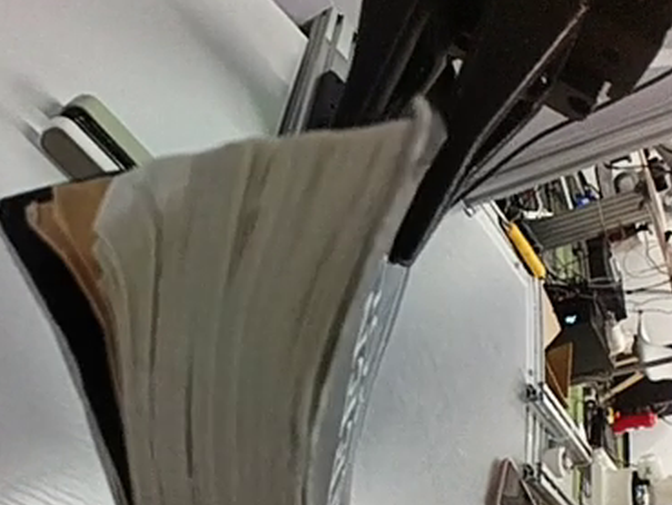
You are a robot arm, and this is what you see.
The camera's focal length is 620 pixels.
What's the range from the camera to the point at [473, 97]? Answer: 13.9 cm
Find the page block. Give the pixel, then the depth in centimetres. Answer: [237, 398], 5.2 cm
